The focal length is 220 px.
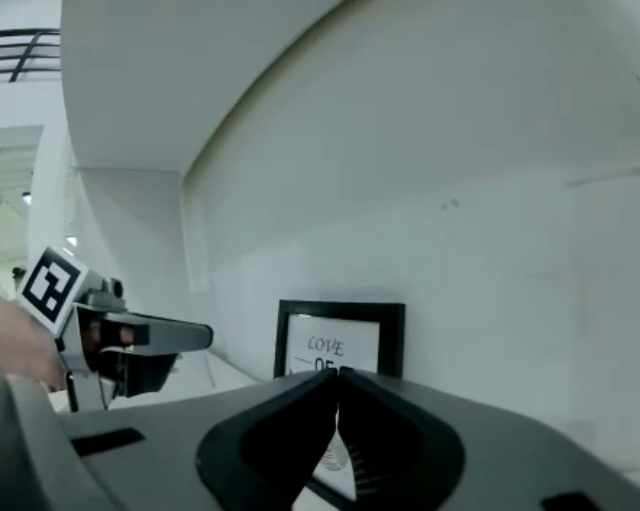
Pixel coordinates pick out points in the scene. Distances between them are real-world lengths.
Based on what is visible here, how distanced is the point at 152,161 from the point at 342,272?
1.492ft

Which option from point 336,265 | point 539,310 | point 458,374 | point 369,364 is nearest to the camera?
point 539,310

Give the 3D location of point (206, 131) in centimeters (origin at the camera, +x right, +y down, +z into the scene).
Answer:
(-20.1, -21.6, 33.5)

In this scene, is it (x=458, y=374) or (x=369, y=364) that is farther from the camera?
(x=369, y=364)

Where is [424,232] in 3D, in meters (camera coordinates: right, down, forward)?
(0.072, -0.016, 0.140)

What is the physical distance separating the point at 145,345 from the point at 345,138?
24.8 centimetres

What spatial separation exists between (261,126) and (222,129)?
14.1cm

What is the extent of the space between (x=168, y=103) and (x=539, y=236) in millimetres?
427

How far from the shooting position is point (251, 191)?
0.968 feet

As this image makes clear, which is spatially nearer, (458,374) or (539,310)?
(539,310)

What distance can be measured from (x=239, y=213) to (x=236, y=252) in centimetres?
6.2

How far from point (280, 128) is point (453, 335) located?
274 millimetres

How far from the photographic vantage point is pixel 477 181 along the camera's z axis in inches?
4.39

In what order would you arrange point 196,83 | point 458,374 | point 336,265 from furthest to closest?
1. point 196,83
2. point 336,265
3. point 458,374

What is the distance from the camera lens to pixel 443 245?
13.1 cm

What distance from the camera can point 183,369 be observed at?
0.407m

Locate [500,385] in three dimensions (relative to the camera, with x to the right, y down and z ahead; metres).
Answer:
(0.118, 0.087, 0.104)

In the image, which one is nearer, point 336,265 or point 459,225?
point 459,225

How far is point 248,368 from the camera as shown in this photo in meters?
0.353

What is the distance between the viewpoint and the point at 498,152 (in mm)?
100

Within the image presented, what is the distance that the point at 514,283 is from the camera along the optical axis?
10.0 cm

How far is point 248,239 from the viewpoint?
31.0cm

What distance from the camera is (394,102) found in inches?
5.61
